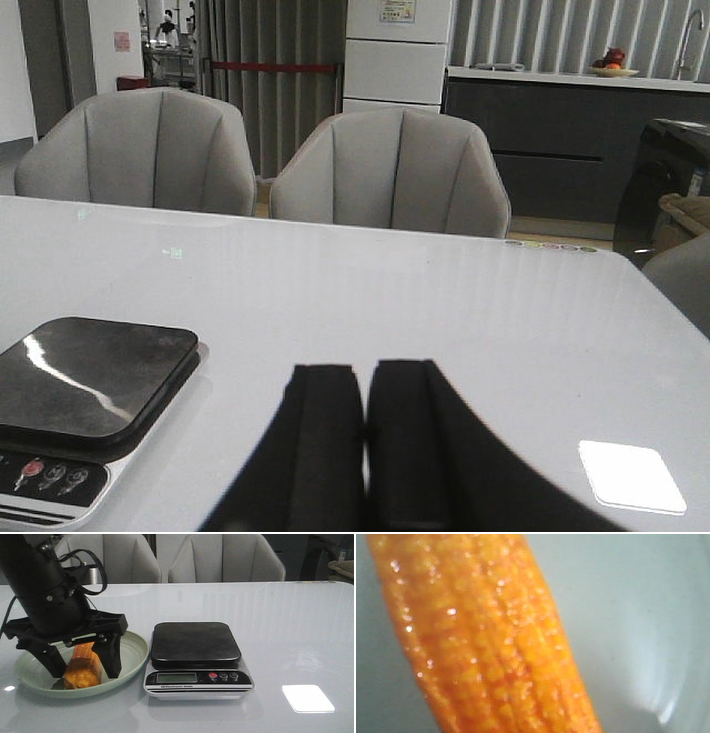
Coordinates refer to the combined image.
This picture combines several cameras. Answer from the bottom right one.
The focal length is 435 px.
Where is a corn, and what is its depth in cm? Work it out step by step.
Location: (505, 711)
Edges: (440, 726), (579, 672)
Apparent size = √((579 - 440)² + (726 - 672)²) = 149 px
Physical size ≈ 3.5 cm
Distance from the camera = focal length · physical size / apparent size = 435 · 3.5 / 149 = 10.2 cm
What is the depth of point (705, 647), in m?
0.145
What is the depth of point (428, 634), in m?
0.100
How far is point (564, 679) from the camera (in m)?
0.105
